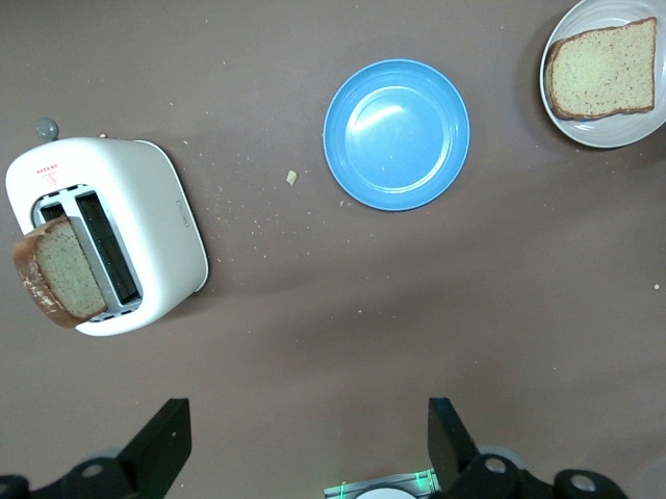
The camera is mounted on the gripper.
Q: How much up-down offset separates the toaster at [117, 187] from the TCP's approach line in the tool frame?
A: Estimate: 11.0 cm up.
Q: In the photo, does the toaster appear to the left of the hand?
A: yes
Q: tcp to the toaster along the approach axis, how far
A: 27.6 cm ahead.
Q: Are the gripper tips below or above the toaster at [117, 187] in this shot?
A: In the shot, the gripper tips are below the toaster at [117, 187].
